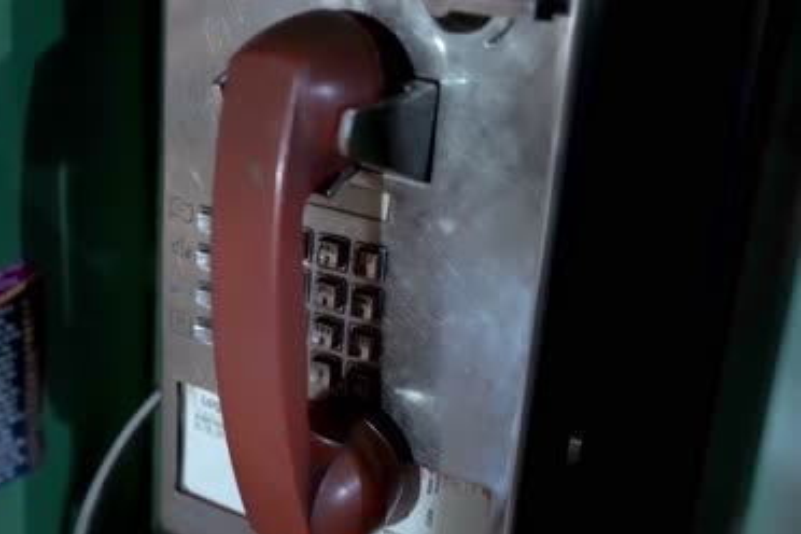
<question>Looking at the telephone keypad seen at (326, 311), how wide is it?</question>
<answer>89 millimetres.</answer>
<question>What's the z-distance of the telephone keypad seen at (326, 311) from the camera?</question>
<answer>703 millimetres.</answer>
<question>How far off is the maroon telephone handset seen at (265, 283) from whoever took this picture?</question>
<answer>656 millimetres.</answer>
